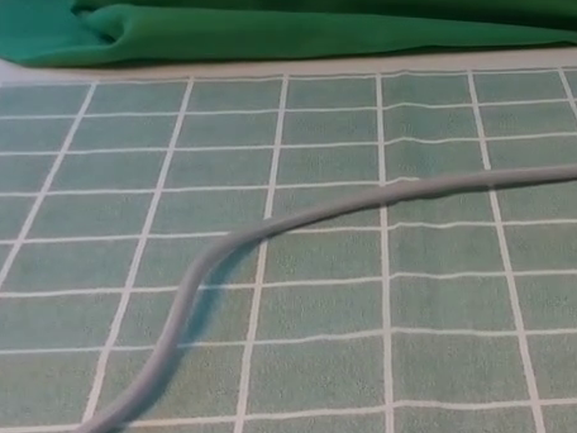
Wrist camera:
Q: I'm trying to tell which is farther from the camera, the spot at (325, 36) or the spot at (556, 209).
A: It would be the spot at (325, 36).
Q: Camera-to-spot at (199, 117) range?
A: Looks like 0.587m.
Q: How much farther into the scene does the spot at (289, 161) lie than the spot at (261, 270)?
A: by 0.080m
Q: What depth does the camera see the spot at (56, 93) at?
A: I'd say 0.625m.
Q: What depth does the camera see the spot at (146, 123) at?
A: I'd say 0.582m.
